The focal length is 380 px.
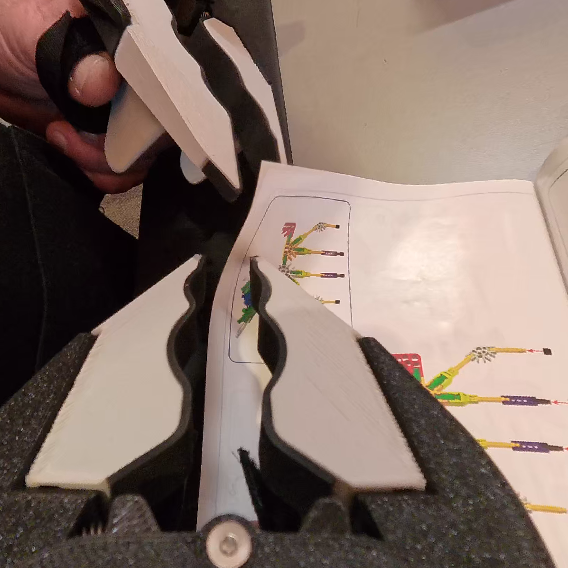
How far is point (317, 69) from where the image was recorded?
0.269m

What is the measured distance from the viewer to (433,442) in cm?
7.3

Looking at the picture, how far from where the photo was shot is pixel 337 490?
6.4 cm

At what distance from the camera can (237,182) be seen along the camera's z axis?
130mm

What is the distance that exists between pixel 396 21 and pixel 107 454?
0.980 ft

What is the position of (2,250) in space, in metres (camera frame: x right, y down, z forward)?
(-0.109, -0.013, 0.133)

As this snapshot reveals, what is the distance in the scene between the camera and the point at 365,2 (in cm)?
28.2

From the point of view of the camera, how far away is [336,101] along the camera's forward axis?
0.250 m

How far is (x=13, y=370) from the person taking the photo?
12.9 centimetres

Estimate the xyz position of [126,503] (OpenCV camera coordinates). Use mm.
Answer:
(-24, 34, 54)

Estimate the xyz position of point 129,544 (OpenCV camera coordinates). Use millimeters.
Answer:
(-21, 35, 47)

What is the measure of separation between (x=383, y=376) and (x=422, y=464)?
0.069 feet

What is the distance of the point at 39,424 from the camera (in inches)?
2.56

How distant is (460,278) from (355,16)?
20.8 centimetres

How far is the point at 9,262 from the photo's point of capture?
0.136m
